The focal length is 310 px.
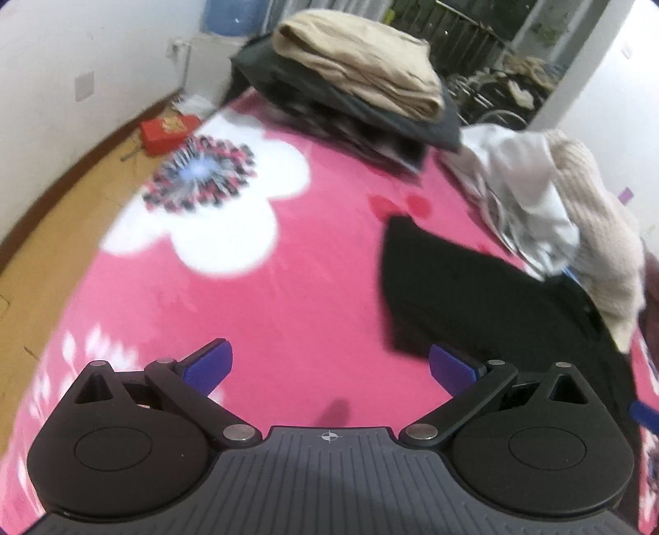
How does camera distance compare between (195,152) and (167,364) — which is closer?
(167,364)

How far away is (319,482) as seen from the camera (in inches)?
1.90

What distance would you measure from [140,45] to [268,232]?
3.619 ft

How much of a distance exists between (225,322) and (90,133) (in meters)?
1.050

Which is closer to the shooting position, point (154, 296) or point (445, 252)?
point (154, 296)

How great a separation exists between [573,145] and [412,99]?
1.090 ft

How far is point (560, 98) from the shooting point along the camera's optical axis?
1.202 m

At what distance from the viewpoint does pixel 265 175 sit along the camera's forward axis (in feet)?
0.978

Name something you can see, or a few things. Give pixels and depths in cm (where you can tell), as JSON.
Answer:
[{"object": "red box", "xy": [165, 132], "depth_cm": 93.5}, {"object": "black garment", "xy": [474, 296], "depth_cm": 29.6}, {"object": "cream knitted sweater", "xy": [597, 231]}, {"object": "pink blanket", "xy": [288, 296], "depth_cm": 22.5}]

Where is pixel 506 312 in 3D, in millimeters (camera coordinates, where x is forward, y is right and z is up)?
(301, 194, -45)

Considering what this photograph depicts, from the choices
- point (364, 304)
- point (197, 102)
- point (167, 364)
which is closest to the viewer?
point (167, 364)

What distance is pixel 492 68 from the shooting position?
152.2 centimetres

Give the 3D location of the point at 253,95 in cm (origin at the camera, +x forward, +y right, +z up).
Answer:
(39.7, -11.5, 26.2)

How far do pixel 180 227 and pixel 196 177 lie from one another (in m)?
0.069

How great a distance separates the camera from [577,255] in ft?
1.309

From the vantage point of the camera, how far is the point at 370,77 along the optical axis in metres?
0.305

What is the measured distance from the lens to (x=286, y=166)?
0.316 meters

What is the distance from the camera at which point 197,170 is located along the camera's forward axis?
0.915 ft
